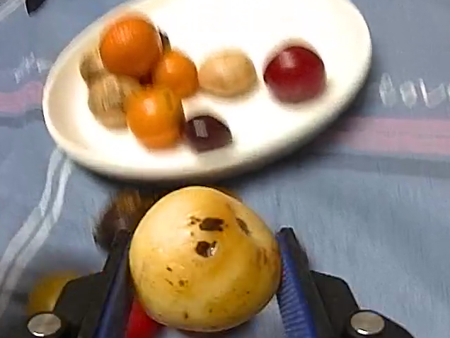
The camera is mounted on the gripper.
Input: Estimate the dark fruit at x=293, y=70's real width, not how big it looks in the image. I need it in centimeters. A rough figure will do. Return JSON.
Output: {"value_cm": 4}
